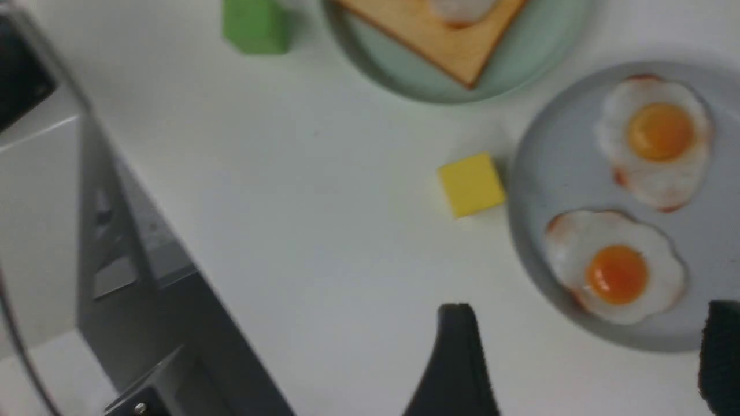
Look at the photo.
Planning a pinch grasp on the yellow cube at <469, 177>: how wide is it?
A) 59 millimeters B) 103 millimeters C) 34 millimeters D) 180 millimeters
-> C
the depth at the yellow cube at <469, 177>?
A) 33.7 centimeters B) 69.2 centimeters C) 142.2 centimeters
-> A
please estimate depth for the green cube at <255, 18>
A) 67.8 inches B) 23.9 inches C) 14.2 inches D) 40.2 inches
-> C
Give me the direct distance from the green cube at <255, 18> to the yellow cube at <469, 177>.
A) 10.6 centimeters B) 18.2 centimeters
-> B
